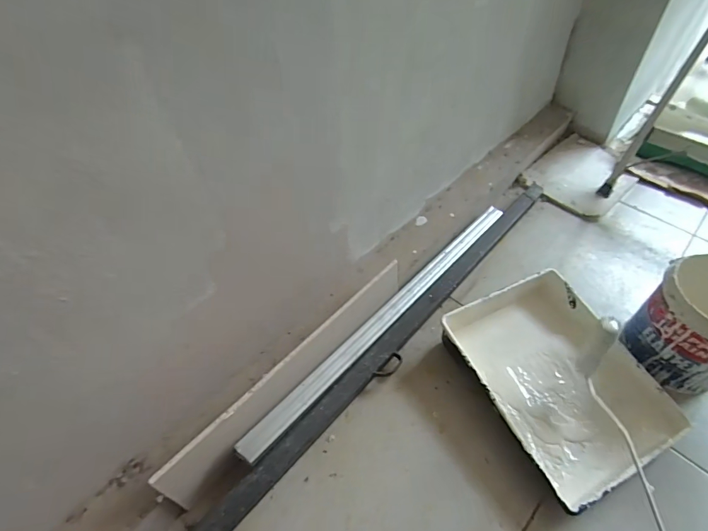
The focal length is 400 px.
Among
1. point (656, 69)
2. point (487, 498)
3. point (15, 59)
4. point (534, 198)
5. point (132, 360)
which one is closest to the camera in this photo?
point (15, 59)

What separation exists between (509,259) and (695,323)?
1.276 feet

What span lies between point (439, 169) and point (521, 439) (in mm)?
576

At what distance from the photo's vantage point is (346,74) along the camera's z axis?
551mm

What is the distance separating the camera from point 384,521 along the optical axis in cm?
58.6

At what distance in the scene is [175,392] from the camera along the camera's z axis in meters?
0.611

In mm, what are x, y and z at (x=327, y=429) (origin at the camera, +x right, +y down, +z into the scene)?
(-43, 278, 692)

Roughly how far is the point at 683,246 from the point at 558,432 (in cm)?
64.7

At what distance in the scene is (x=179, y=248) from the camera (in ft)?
1.607

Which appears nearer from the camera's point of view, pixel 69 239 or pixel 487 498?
pixel 69 239

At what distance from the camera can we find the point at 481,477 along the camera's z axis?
2.051 feet

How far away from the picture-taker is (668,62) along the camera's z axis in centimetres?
131.3

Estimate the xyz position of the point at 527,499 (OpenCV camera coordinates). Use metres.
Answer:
(0.268, 0.359, 0.597)

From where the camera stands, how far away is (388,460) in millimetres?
646

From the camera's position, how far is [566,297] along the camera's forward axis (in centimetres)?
77.6

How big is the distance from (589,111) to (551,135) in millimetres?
167

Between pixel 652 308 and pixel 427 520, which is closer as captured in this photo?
pixel 427 520

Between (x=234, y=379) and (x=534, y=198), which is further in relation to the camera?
(x=534, y=198)

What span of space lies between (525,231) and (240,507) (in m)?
0.835

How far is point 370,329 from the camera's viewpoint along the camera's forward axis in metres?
0.739

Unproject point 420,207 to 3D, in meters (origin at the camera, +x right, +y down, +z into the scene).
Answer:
(0.154, -0.133, 0.913)

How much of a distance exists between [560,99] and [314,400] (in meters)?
1.187

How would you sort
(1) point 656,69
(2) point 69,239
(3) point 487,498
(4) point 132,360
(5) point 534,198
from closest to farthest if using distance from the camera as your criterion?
(2) point 69,239
(4) point 132,360
(3) point 487,498
(5) point 534,198
(1) point 656,69
